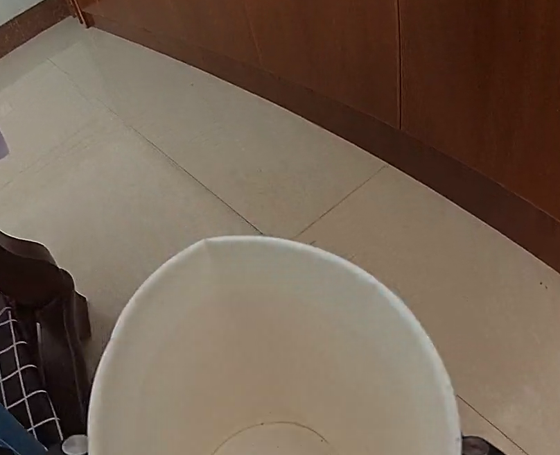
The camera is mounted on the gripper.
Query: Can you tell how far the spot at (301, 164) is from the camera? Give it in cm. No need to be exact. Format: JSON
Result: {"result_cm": 84}
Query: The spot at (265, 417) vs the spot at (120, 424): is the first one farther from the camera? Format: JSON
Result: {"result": true}
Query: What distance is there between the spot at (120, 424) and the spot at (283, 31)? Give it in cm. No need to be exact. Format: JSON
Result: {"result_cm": 82}
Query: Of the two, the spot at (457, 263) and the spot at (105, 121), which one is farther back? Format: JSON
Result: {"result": "spot at (105, 121)"}
